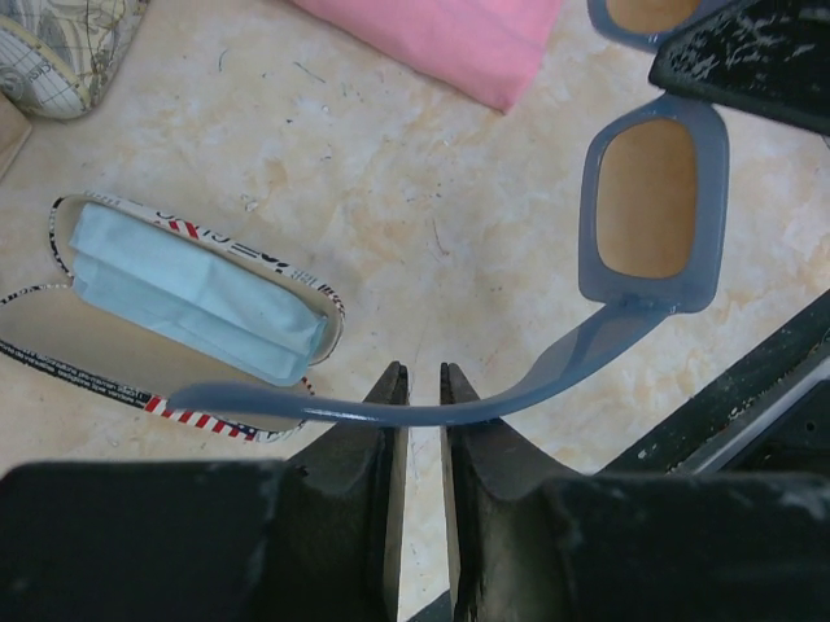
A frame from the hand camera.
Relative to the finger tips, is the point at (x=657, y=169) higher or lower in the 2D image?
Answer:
higher
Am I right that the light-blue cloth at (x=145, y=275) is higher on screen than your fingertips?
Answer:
yes
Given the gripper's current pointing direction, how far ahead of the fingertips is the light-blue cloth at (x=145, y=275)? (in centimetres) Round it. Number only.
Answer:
11
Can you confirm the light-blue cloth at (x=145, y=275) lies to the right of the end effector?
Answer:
no
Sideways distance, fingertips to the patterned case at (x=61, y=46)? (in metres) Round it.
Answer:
left by 0.20
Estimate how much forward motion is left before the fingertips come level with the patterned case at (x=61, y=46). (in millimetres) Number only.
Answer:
203
